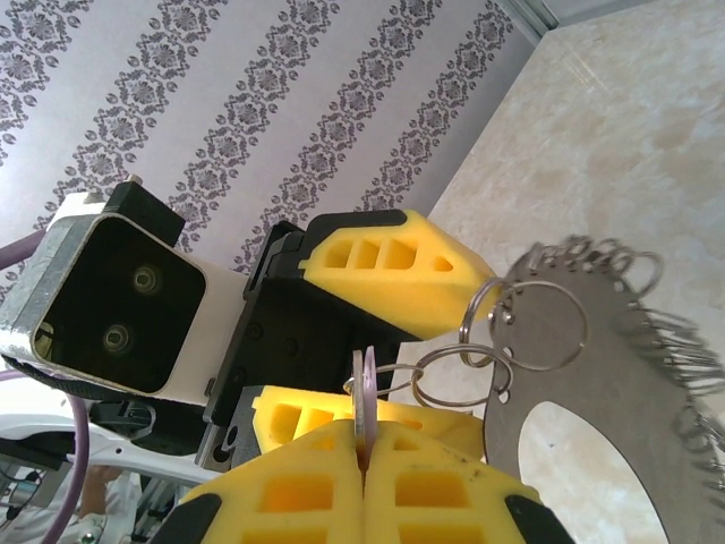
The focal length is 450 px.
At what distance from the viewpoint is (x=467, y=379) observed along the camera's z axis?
0.525 m

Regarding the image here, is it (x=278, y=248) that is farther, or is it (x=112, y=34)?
(x=112, y=34)

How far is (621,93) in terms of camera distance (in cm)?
54.2

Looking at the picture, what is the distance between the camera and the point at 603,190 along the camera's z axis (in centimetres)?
49.4

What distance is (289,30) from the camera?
0.672 meters

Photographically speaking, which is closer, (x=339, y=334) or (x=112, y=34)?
(x=339, y=334)

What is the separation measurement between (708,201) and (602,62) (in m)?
0.306

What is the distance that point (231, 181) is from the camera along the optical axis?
70.7cm

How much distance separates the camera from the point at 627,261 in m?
0.429

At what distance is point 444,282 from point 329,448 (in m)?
0.057

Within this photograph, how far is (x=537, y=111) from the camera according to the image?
2.187 ft

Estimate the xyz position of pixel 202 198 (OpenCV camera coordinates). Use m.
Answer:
(-0.253, -0.122, 0.699)

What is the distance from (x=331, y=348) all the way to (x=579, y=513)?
30.7 centimetres

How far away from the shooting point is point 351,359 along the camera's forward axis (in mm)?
180

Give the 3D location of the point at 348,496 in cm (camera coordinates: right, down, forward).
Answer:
(-0.2, 3.1, 6.3)

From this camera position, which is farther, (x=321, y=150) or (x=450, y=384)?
(x=321, y=150)

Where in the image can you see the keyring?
(506, 367)

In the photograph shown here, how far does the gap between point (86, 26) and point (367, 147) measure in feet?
1.416
